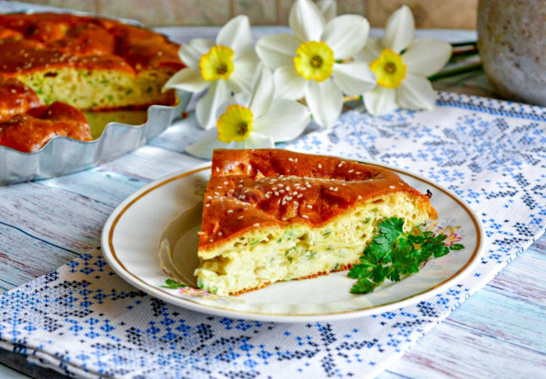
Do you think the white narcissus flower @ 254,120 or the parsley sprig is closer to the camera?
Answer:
the parsley sprig
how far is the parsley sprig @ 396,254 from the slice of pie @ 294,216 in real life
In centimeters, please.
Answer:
approximately 5.2 centimeters
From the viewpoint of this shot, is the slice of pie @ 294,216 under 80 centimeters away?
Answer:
yes
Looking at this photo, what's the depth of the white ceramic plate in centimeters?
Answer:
approximately 43.5 centimeters
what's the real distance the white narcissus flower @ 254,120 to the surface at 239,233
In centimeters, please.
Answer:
approximately 17.4 centimeters
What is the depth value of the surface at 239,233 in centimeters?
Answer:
approximately 43.1 centimeters
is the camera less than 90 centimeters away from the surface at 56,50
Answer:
yes
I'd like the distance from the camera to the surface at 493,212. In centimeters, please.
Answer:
approximately 52.4 centimeters
